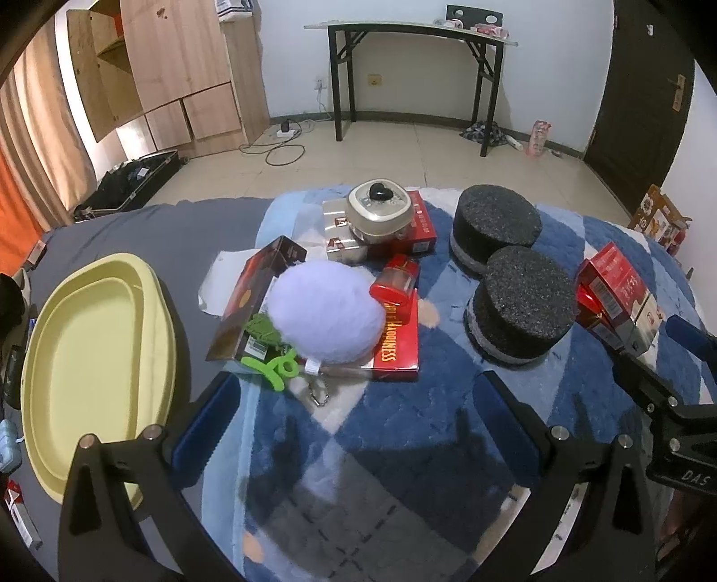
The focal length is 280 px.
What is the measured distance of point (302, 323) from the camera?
121 mm

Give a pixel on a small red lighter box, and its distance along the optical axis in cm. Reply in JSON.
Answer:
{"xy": [395, 284], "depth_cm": 14.1}

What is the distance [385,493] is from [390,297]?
10.6cm

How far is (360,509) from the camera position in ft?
0.377

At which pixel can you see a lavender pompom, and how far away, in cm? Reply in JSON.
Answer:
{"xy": [327, 314], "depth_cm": 12.2}

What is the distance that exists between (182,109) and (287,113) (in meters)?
0.695

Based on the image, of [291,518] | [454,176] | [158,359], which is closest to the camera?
[291,518]

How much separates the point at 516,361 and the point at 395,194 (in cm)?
12.6

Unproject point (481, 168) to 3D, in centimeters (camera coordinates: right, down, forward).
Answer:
(63.5, -62.8, 114.6)

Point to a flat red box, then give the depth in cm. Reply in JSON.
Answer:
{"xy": [399, 340], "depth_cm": 14.3}

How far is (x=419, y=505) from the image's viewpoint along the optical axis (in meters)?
0.113

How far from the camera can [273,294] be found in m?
0.129

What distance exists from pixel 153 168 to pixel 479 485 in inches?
69.43

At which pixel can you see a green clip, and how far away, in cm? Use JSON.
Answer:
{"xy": [274, 367], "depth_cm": 11.8}

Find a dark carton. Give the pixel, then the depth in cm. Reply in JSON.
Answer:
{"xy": [256, 300], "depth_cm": 13.3}

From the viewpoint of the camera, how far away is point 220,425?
82mm

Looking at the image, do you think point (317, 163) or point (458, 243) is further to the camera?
point (317, 163)

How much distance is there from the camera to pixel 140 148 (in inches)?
48.72

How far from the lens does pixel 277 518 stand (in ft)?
0.372

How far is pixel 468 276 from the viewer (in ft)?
0.605

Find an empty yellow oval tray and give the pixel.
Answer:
[94,358]

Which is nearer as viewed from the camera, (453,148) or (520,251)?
(520,251)

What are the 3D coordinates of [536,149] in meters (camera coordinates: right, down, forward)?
(1.141, -0.915, 1.253)
